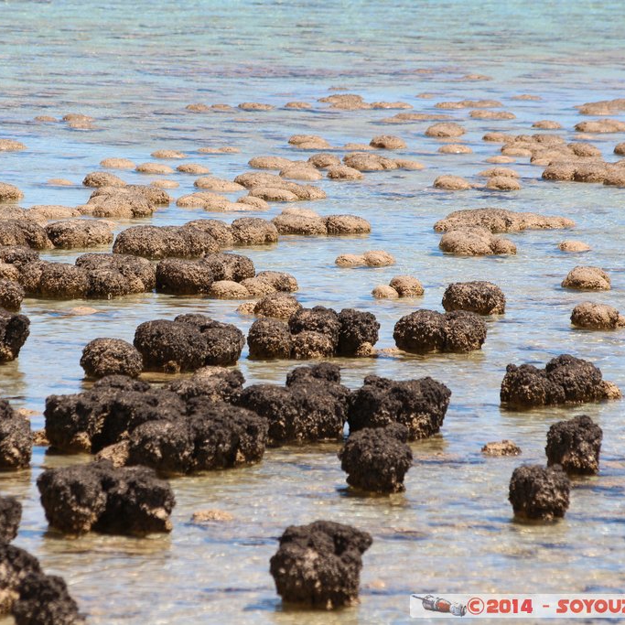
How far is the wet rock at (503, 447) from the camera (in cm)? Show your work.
Endpoints: (480, 450), (521, 449)
True span ≈ 29.6 cm
Apparent span = √((521 − 480)² + (450 − 449)²) = 41 px
Focal length ≈ 1390 px
Distance from the camera = focal length × true span ÷ apparent span = 1390 × 29.6 ÷ 41 = 1003.5 cm
